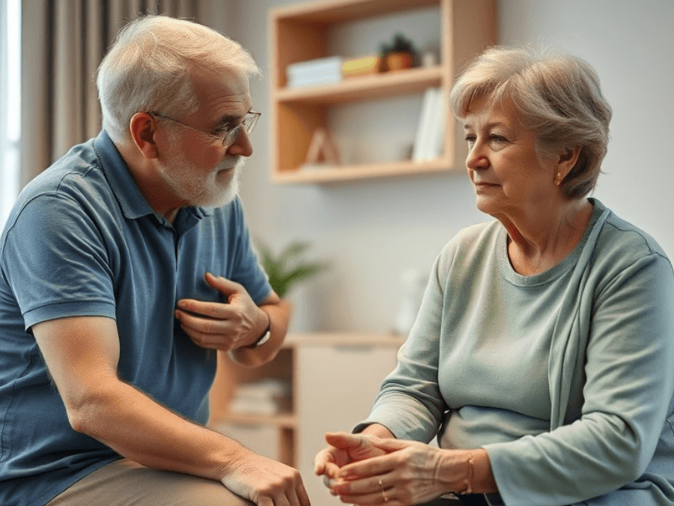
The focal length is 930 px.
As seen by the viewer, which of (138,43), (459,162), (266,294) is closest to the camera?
(138,43)

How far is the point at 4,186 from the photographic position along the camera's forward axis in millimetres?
4097

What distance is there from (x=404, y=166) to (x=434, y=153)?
0.14m

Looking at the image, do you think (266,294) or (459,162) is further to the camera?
(459,162)

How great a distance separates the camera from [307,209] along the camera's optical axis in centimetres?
454

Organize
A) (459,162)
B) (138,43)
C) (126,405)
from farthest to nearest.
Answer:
(459,162) > (138,43) > (126,405)

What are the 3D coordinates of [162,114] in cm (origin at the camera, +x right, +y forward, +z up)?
(-33, 174, 26)

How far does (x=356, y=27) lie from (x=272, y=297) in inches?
97.4

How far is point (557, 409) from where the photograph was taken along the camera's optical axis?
4.83ft

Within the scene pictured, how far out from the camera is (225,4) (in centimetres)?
488

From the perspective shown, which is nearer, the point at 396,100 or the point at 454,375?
the point at 454,375

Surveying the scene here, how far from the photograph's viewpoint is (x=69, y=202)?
5.26 ft

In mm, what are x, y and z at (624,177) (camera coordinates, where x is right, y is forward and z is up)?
(1101, 3564, 290)

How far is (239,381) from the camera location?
14.6ft

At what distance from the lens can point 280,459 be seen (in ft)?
13.6

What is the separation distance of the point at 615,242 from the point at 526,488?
0.42m

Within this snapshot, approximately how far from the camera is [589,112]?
157cm

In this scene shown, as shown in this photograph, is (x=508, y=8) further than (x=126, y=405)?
Yes

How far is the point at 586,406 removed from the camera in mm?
1419

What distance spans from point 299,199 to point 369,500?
3230 millimetres

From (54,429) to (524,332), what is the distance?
83 centimetres

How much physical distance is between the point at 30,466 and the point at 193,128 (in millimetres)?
677

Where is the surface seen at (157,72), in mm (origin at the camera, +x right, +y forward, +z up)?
(-332, 1709, 334)
